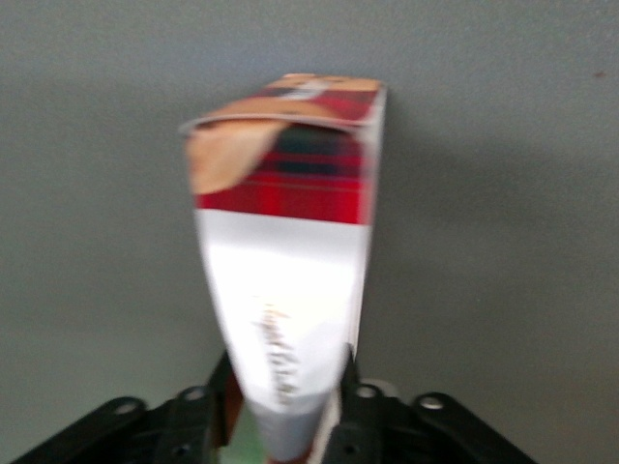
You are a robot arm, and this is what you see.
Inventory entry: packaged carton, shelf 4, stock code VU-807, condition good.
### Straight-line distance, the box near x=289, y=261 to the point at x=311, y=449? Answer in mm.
71

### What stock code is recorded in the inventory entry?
The recorded stock code is VU-807.

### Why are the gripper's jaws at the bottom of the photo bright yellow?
The gripper's jaws are not bright yellow; they are black.

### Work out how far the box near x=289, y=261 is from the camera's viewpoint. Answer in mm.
96

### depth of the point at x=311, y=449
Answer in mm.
124

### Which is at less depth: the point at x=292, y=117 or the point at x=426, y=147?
point at x=292, y=117

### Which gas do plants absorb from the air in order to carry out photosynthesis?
Plants absorb carbon dioxide from the air in order to carry out photosynthesis.

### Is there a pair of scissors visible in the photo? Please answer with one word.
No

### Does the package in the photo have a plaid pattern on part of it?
Yes, part of the package has a plaid pattern.

